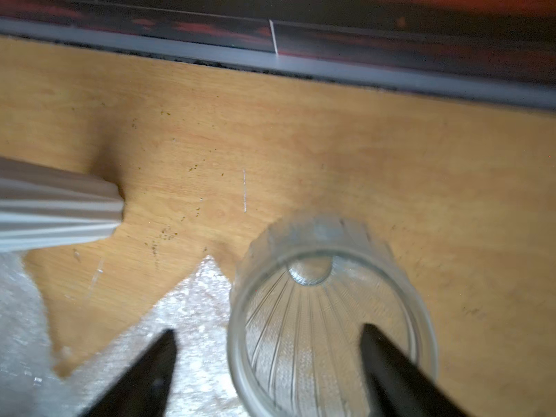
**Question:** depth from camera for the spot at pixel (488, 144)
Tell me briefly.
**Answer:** The depth is 10.8 in.

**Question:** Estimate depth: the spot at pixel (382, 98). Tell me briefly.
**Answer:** I'd say 11.3 in.

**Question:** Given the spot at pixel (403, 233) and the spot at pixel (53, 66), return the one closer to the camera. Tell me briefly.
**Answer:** Should be the spot at pixel (403, 233).

